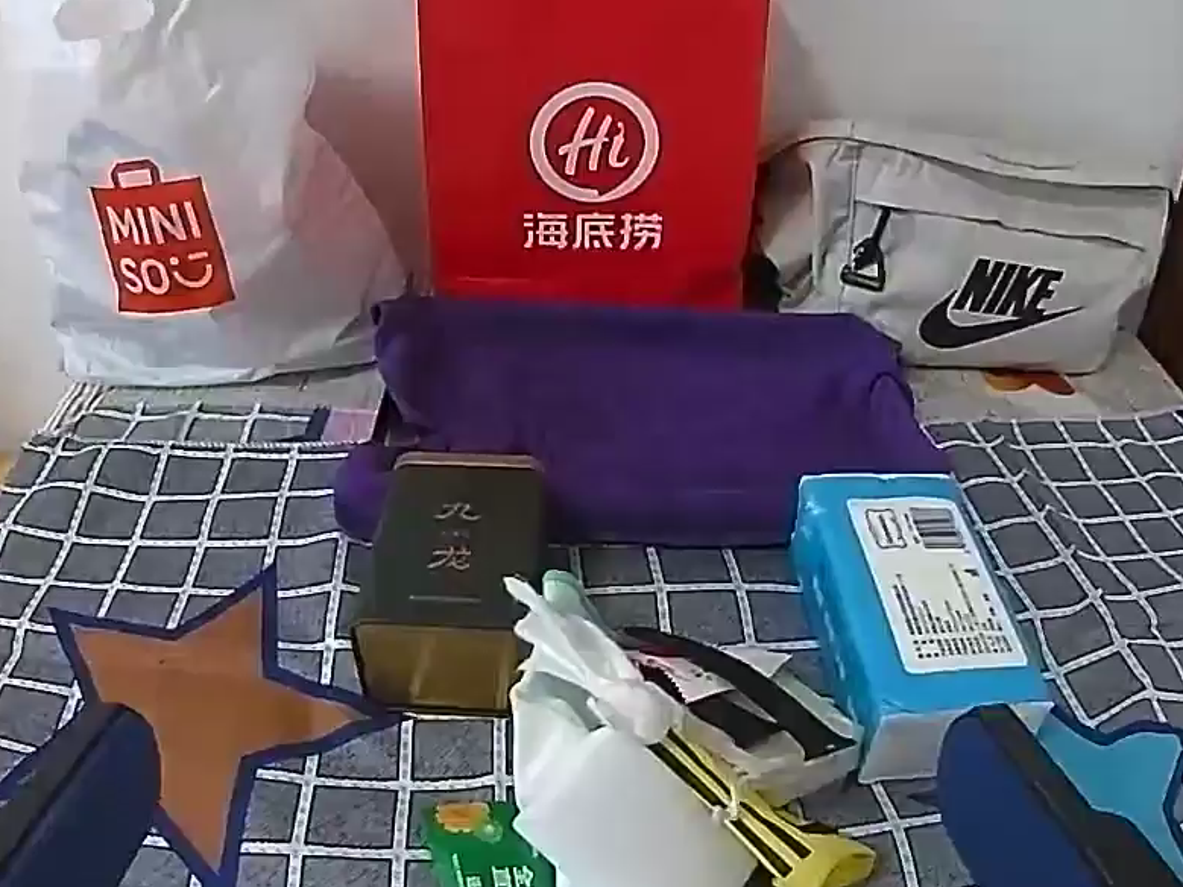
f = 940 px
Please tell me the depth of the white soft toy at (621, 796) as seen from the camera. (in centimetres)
31.7 centimetres or so.
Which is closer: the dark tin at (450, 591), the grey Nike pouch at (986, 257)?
Pretty sure it's the dark tin.
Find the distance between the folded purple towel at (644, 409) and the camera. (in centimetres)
Around 62.1 centimetres.
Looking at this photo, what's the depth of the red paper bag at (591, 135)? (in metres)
Around 0.597 metres.
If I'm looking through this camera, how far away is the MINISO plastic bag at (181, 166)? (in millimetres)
The MINISO plastic bag at (181, 166) sits about 503 millimetres away.
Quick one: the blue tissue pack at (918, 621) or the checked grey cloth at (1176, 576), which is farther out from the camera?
It would be the checked grey cloth.
